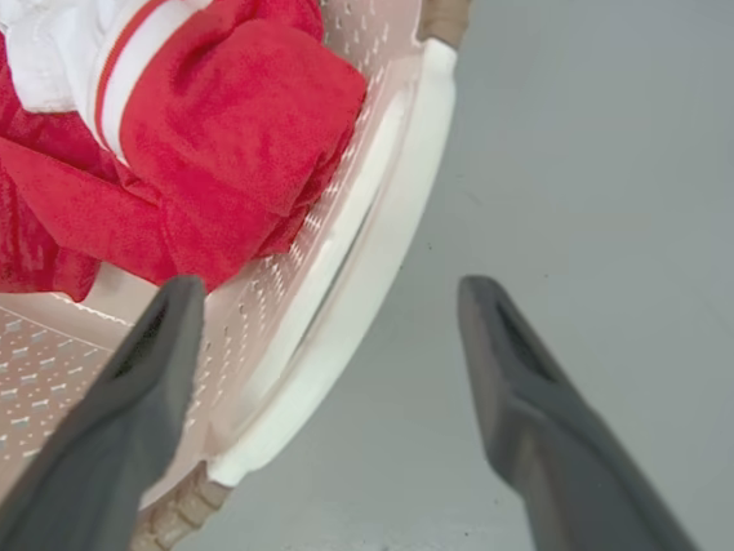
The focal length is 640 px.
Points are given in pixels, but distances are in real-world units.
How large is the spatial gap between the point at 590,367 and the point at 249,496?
18.4 cm

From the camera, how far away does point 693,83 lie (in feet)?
1.067

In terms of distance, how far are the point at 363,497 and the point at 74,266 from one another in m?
0.180

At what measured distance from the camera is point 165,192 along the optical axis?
229 millimetres

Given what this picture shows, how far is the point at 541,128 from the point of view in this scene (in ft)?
1.052

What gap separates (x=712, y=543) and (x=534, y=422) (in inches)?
12.66

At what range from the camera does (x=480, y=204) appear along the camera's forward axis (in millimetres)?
321

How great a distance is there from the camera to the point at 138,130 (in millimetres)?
211

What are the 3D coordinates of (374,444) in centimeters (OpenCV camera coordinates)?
(0.3, 8.5, 32.5)

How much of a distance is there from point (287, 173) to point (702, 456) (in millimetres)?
262

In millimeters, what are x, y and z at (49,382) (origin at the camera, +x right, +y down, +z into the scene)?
(-123, 42, 239)

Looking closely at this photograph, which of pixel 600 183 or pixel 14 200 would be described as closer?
pixel 14 200

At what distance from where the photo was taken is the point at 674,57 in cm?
32.3

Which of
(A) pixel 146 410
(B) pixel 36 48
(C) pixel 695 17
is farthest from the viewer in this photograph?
(C) pixel 695 17

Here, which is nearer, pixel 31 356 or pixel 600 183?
pixel 31 356

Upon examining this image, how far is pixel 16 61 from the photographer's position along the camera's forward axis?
22.7cm

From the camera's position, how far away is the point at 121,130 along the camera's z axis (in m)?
0.212

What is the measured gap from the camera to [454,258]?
32.2cm

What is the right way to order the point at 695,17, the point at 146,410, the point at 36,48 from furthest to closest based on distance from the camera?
the point at 695,17 > the point at 36,48 > the point at 146,410

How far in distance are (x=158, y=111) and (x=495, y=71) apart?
17.7 cm

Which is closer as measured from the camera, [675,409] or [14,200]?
[14,200]

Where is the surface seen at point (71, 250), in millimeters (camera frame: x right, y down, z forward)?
(-126, -11, 261)
